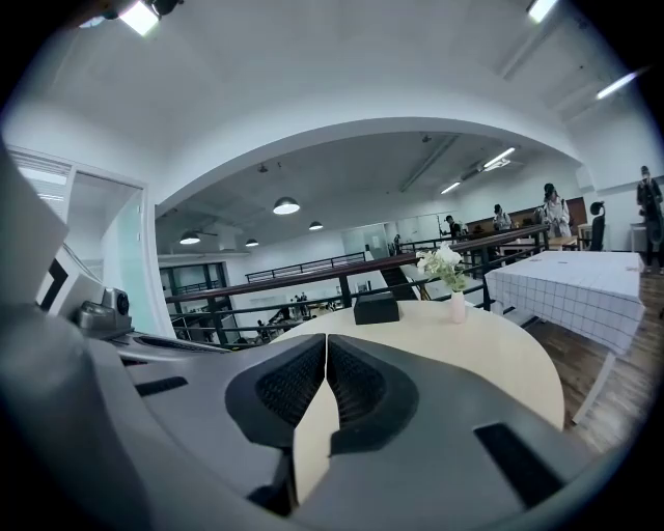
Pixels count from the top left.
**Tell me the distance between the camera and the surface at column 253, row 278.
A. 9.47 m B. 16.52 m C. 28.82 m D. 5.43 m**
D.

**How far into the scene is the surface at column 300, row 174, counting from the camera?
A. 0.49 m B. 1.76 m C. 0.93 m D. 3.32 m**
D.

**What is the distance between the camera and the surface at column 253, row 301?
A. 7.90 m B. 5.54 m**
B.

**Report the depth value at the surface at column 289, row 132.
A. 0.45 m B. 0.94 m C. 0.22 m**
B.

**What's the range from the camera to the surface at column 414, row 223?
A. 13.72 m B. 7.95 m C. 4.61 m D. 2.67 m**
C.

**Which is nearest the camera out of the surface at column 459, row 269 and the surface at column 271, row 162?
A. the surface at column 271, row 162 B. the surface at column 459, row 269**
B.

